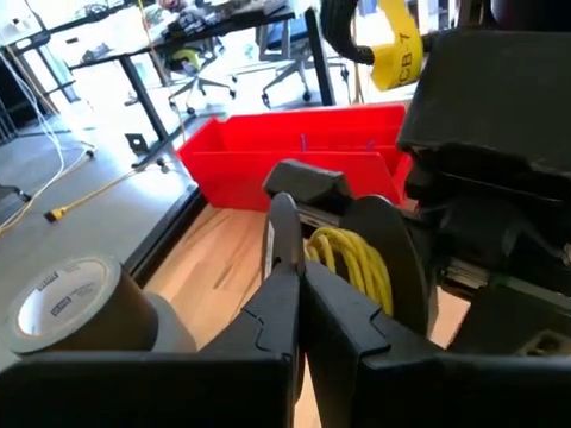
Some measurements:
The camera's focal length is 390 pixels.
The camera's distance to the black round spool at <407, 262> comes out to 139 mm.
The camera's distance to point <563, 99> comes out to 118 mm.
The camera's distance to point <49, 109> comes out to 4254 mm.
The camera's distance to point <248, 65> comes out to 3296 mm.
The camera's distance to point <525, 105> comes out to 122 mm.
The camera's distance to point <175, 404> comes out to 35 mm.
Seen from the camera, point <563, 328> lies at a depth of 134 mm.
Along the camera's viewing axis, point <137, 176> is 2750 mm out.
